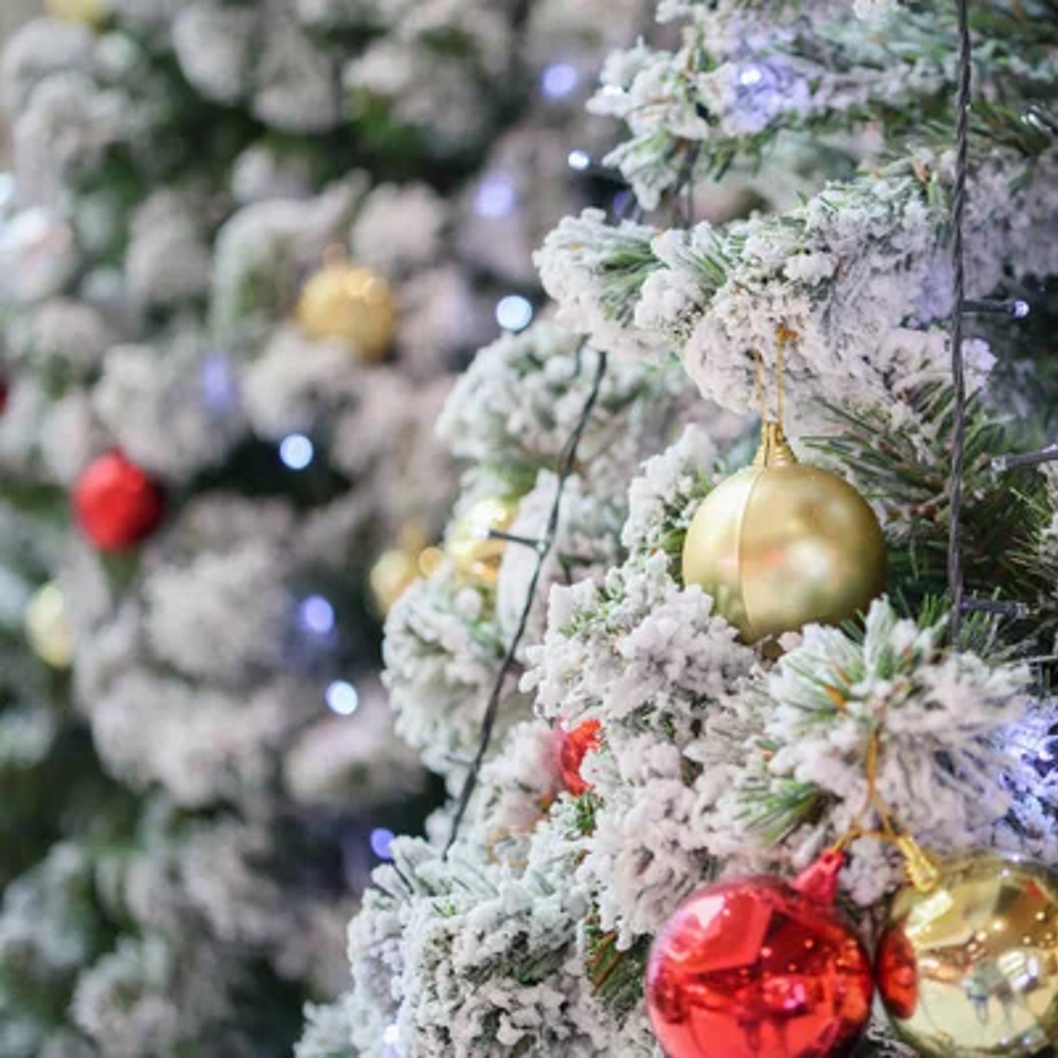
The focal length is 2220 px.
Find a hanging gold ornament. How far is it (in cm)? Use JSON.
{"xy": [784, 546], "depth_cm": 64.7}
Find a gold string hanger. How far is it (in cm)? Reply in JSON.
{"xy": [887, 826], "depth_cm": 60.0}
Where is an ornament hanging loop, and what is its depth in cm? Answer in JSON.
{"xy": [773, 424], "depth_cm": 67.7}
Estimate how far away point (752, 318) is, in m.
0.645
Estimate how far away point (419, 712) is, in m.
0.797
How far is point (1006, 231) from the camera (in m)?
0.742
